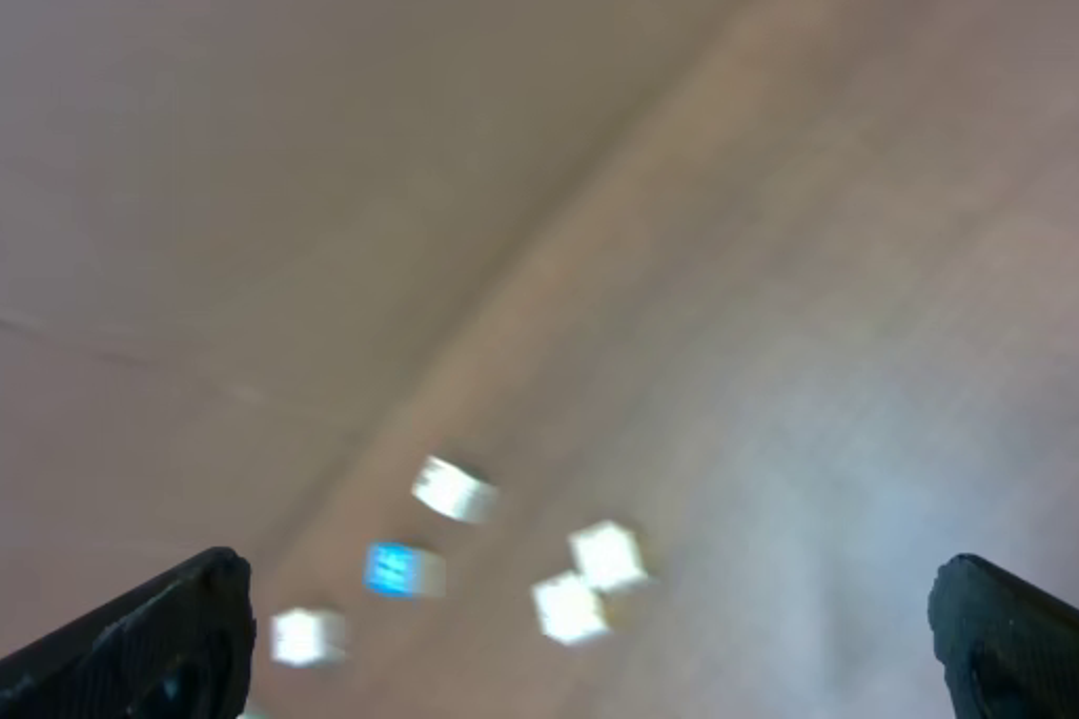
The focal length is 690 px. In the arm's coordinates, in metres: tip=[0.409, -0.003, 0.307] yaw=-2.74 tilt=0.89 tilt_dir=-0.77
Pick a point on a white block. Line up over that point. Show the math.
White block: pixel (568, 604)
Spot straight below the gripper: (869, 599)
Error right in the picture ≈ -0.166 m
Error up in the picture ≈ -0.004 m
Picture right, in the arm's axes = (cos(yaw), sin(yaw)) = (cos(-2.74), sin(-2.74)) = (-0.920, -0.391)
Picture up, in the arm's axes = (-sin(yaw), cos(yaw)) = (0.391, -0.920)
Move = error right · picture right + error up · picture up = -0.166 · (-0.920, -0.391) + (-0.004) · (0.391, -0.920) = (0.151, 0.069) m
New position = tip + move = (0.409, -0.003) + (0.151, 0.069) = (0.560, 0.066) m
Length of the move = √(0.151² + 0.069²) = 0.166 m
Lined up already (within 0.02 m)? 0.166 ≥ 0.02, so no
